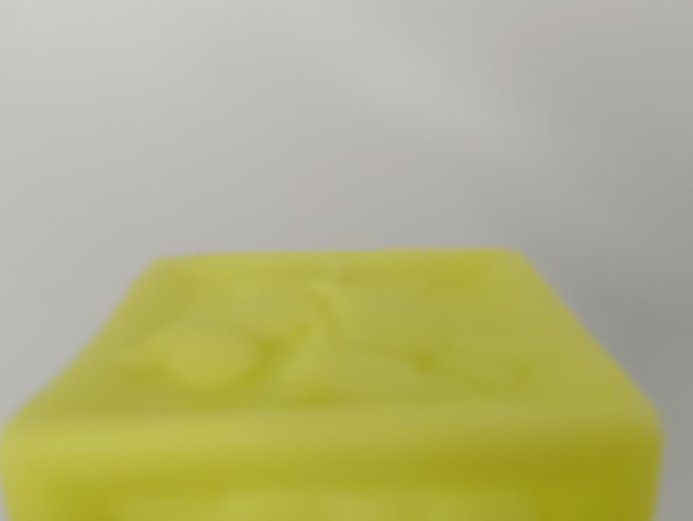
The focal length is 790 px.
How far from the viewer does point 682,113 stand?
0.962 ft

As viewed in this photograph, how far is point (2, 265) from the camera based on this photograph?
0.309 m

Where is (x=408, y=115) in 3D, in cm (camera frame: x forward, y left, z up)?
(29.3, -2.3, 5.4)

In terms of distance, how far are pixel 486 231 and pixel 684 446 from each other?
12.6 centimetres

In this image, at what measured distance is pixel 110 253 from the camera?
0.308 m

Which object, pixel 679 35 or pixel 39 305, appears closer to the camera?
pixel 679 35

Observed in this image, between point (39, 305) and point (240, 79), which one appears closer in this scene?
point (240, 79)

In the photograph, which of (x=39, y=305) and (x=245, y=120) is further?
(x=39, y=305)

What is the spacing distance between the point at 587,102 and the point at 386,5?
0.081 metres

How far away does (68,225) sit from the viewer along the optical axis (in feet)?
1.000

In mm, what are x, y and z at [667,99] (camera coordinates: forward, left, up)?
(292, -117, 59)

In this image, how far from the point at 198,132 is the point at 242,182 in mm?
24

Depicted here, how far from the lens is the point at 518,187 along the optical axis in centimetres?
30.1

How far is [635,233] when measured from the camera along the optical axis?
0.306 meters

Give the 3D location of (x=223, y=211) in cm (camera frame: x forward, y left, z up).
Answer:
(30.3, 4.7, 1.9)

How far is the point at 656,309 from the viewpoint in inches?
12.39

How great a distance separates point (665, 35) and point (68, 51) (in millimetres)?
214

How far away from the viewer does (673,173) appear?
300mm

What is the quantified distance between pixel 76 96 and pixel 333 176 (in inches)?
3.86

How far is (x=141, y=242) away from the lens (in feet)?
1.007
